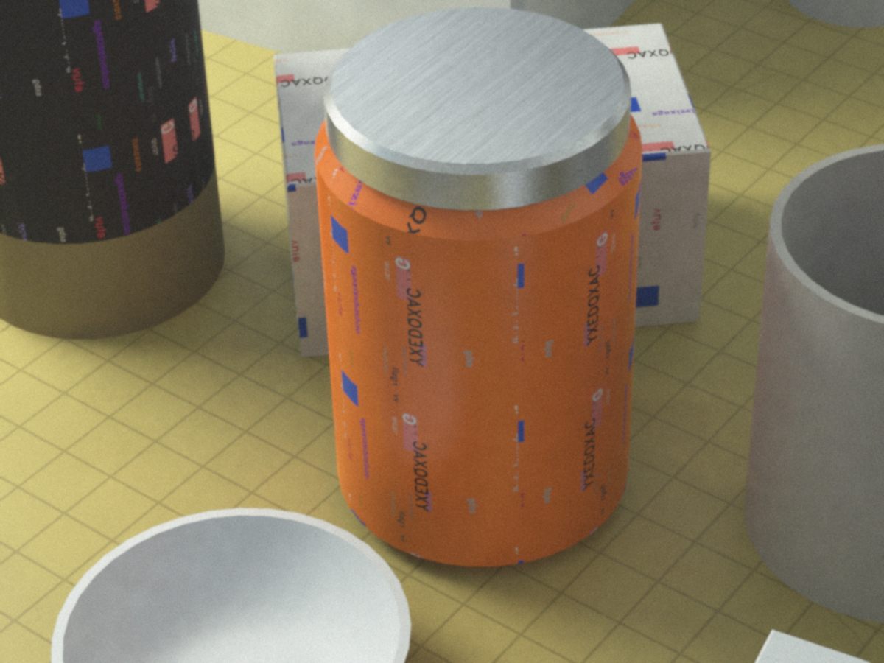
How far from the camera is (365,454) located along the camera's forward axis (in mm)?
615

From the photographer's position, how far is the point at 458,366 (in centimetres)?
57.4

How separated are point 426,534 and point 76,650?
0.106 metres

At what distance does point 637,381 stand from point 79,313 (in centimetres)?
18.7

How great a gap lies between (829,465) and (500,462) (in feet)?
0.297

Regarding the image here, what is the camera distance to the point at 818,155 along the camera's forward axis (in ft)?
2.604

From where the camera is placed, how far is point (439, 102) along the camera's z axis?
562 millimetres

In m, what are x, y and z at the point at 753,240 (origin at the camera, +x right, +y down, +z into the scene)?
(0.110, -0.032, 0.753)

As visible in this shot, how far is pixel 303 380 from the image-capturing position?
2.292 feet

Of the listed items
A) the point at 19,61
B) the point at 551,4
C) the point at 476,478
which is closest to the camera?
the point at 476,478

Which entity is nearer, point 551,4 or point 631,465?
point 631,465

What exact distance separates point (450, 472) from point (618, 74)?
0.397 feet

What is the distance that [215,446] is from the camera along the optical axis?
674 mm

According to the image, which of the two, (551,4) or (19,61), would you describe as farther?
(551,4)

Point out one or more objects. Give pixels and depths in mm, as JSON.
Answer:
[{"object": "jar", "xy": [480, 281], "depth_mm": 556}]

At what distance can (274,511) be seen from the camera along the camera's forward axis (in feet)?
2.010

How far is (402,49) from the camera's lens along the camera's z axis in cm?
58.3

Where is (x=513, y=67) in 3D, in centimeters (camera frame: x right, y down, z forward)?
(1.9, -7.1, 57.5)
